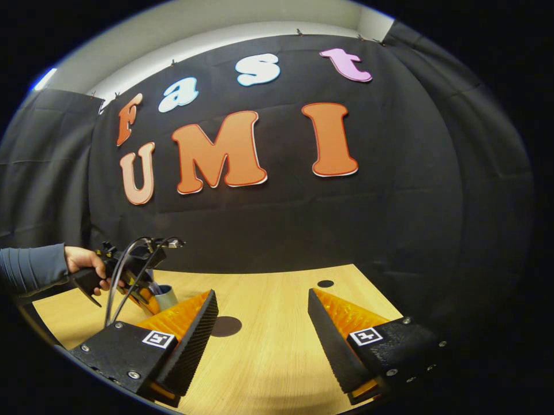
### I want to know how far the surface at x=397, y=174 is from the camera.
around 54.8cm

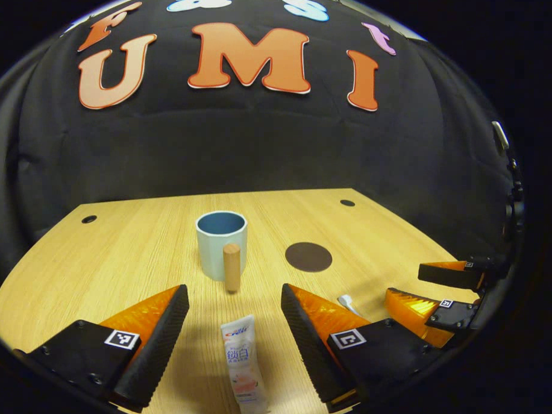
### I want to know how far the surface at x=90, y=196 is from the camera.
around 47.4cm

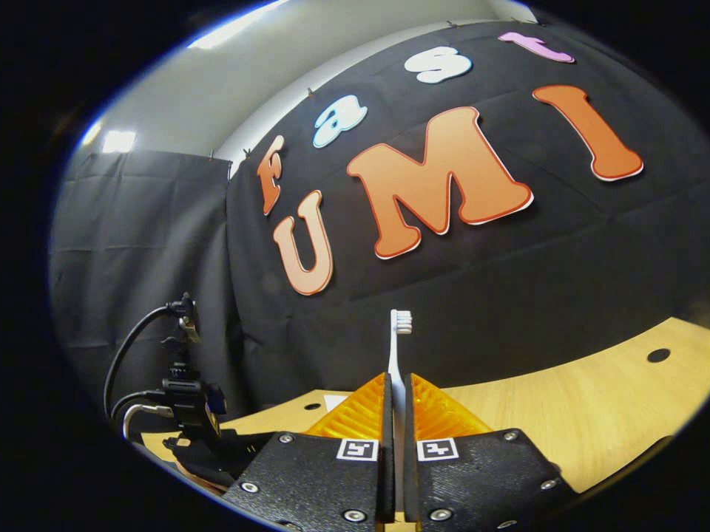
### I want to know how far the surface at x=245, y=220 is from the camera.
around 102.1cm

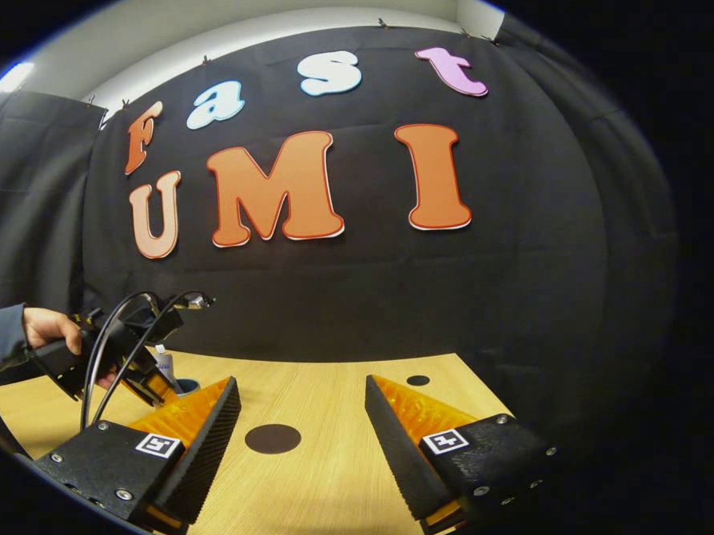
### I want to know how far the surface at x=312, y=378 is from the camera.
around 55.0cm

